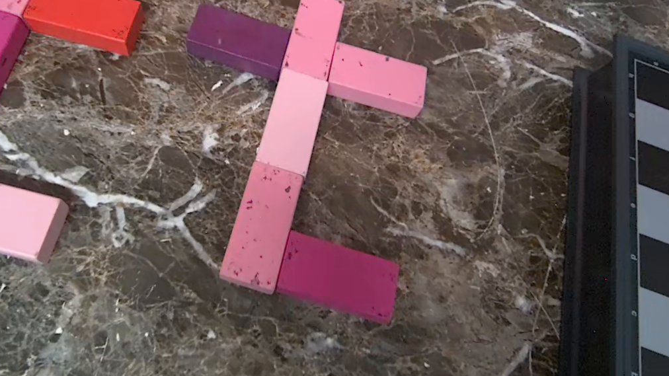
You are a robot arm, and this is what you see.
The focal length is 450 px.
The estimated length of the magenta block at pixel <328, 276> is 6.0 cm.
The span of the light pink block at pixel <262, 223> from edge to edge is 2.8 cm.
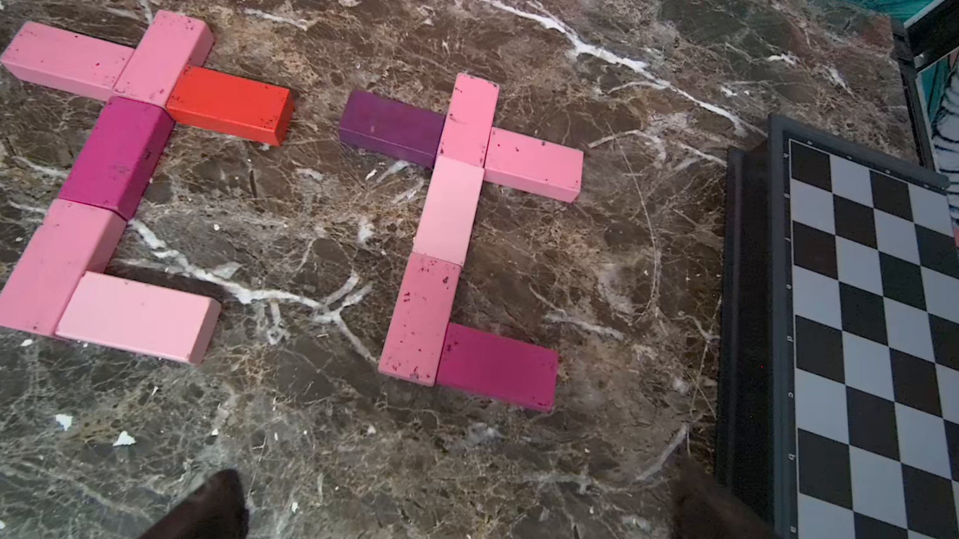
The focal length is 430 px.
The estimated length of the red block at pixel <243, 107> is 6.6 cm.
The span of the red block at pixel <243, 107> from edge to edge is 3.2 cm.
